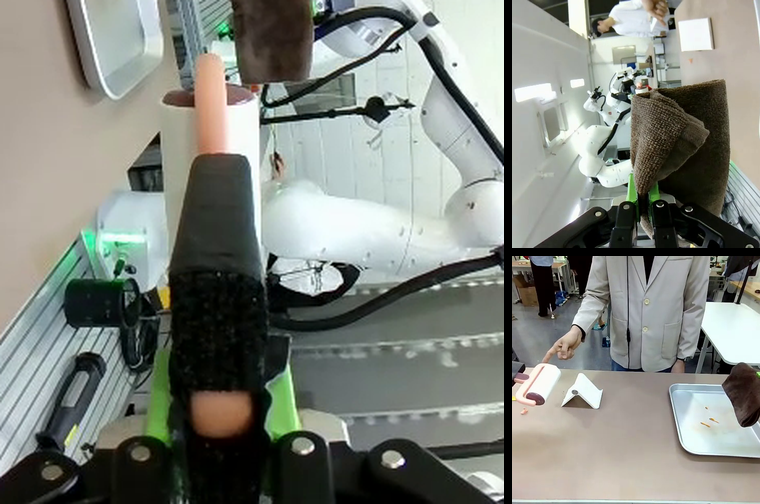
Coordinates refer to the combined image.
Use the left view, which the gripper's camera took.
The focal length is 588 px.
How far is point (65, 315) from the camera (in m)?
0.894
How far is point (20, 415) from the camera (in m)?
0.735
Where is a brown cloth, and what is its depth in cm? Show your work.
Position in the image: (269, 13)
Edges: (232, 22), (311, 15)
Size in pixels = √((311 - 232)² + (22 - 15)²) = 79 px
Physical size ≈ 10.1 cm
Depth = focal length · physical size / size in pixels = 588 · 10.1 / 79 = 75.2 cm
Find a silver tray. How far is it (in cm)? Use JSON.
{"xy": [117, 22], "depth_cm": 80.2}
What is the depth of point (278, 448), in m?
0.099
